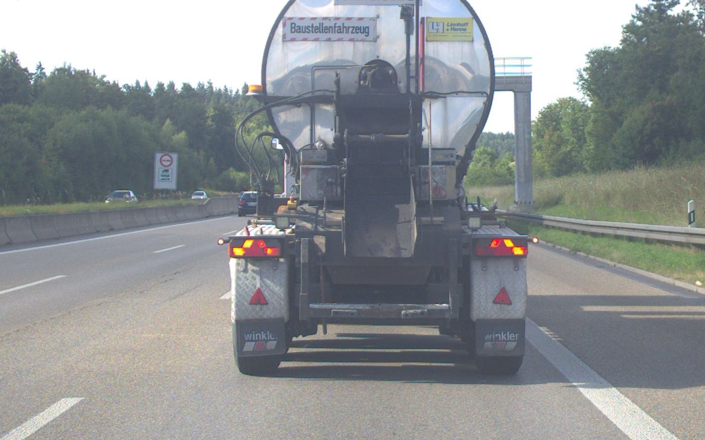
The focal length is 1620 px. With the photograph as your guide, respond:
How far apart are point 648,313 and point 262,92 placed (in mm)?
8728

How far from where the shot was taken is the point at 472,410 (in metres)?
11.3

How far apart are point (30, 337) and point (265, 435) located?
294 inches

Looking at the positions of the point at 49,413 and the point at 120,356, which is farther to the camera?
the point at 120,356

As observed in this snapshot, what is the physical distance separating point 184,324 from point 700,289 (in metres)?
10.7

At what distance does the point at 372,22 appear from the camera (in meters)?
13.7

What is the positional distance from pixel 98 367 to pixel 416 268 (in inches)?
123

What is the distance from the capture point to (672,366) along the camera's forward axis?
47.1 ft

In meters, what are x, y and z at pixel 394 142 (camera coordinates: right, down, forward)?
(0.34, -0.64, 13.45)

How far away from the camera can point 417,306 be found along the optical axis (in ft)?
44.1

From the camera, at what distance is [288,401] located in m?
11.9

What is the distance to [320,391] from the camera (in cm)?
1291

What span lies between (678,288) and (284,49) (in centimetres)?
1412

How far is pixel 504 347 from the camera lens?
510 inches

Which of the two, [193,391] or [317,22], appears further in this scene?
[317,22]

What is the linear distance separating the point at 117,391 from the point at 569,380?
3.65 meters

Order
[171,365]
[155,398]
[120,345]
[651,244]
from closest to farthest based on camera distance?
[155,398]
[171,365]
[120,345]
[651,244]

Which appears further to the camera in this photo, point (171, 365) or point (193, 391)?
point (171, 365)

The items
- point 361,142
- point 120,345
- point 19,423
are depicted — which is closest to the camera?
point 19,423

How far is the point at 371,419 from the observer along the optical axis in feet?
35.9

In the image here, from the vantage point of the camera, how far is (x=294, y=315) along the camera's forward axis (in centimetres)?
1304

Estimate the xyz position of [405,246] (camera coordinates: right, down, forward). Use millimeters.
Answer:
(423, 210, 12903)

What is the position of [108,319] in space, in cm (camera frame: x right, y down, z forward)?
(-291, 118, 1937)
